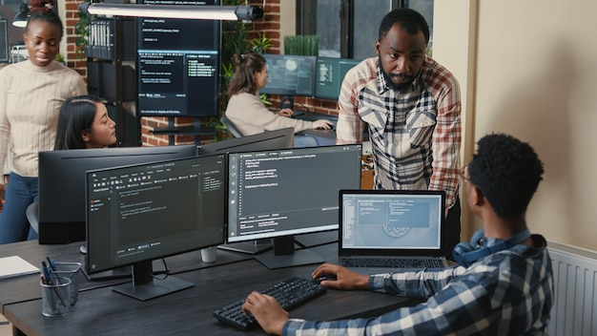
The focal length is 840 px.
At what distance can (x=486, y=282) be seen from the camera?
76.9 inches

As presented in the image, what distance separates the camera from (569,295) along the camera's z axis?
3.45 metres

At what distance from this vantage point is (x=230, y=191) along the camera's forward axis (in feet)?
9.61

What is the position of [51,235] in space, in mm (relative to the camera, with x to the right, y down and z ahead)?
(-880, 239, 2988)

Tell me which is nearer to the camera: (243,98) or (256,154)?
(256,154)

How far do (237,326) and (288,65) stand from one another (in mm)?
4231

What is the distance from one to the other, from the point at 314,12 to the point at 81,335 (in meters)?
4.76

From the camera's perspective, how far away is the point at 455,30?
3.79m

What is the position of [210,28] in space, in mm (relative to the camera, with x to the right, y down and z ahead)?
(-618, -979, 5891)

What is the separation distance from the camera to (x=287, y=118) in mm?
5680

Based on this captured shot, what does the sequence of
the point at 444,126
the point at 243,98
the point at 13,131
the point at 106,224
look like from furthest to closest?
the point at 243,98, the point at 13,131, the point at 444,126, the point at 106,224

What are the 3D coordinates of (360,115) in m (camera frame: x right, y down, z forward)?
(0.26, -0.22, 3.54)

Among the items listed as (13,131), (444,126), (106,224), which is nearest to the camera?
(106,224)

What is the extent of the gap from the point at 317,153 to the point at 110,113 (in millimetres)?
4179

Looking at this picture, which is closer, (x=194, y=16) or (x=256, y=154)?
(x=256, y=154)

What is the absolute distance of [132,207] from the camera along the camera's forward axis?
2.64m

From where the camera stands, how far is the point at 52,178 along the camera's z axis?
2.93 meters

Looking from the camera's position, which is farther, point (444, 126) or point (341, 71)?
point (341, 71)

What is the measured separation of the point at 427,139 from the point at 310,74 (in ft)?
9.85

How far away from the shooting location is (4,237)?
3916 millimetres

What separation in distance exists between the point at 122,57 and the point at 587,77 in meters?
4.30

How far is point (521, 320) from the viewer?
1.97m

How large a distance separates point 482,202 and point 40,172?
160 centimetres
